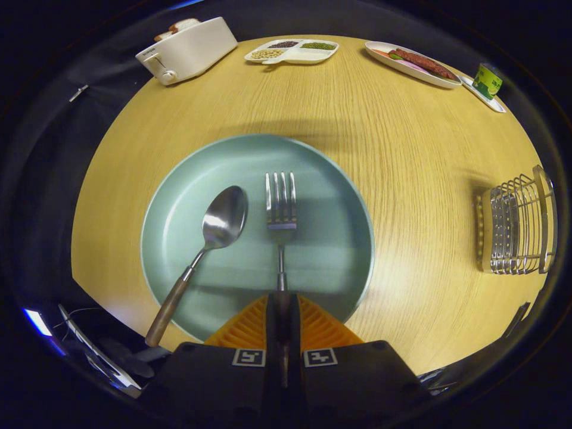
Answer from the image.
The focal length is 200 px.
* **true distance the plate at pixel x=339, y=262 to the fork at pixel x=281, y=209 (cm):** 7.2
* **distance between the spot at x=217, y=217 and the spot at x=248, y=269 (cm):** 6.1
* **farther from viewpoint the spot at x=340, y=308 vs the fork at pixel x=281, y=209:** fork at pixel x=281, y=209
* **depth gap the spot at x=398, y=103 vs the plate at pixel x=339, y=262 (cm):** 3.8
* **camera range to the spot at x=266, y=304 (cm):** 12.1
